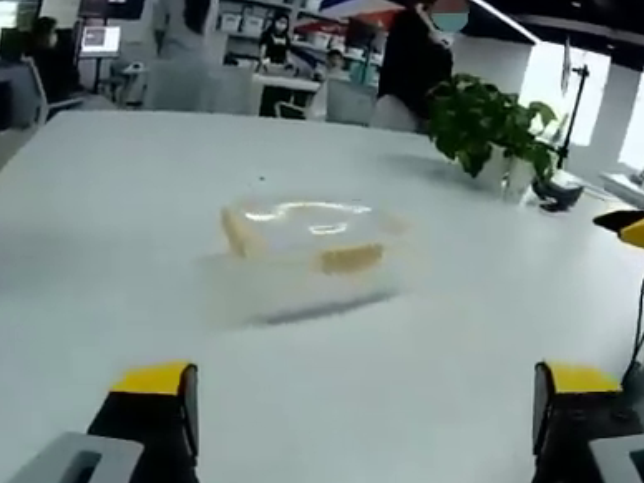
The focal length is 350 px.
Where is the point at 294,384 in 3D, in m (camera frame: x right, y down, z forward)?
(-0.024, 0.108, 0.252)

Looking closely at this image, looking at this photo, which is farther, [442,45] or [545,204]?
[442,45]

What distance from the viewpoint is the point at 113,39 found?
2303 millimetres

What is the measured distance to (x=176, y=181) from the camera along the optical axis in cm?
54.4

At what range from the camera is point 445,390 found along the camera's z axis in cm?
26.2

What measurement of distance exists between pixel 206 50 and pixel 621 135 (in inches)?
226.89

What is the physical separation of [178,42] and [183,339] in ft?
7.683

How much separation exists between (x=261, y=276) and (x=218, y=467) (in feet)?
0.706

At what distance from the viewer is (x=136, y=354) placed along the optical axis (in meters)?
0.240

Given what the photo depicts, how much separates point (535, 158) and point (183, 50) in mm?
2200

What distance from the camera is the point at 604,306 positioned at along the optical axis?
404mm

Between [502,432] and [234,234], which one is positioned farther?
[234,234]

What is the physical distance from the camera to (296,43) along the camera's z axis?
16.371ft

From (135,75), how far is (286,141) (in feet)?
7.622

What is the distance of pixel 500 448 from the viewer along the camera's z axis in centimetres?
20.8

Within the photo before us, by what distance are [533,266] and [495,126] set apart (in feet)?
1.359

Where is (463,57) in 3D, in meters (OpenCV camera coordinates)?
(2.698, -3.597, 5.790)

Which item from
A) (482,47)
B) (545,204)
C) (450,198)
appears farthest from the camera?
(482,47)

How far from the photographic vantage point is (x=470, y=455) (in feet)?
0.669

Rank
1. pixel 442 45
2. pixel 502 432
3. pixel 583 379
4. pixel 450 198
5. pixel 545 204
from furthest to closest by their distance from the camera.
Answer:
1. pixel 442 45
2. pixel 545 204
3. pixel 450 198
4. pixel 502 432
5. pixel 583 379

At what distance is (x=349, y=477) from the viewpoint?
0.188 metres

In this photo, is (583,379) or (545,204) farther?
(545,204)

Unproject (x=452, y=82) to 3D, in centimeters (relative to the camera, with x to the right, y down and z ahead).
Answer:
(35.0, -43.7, 84.8)
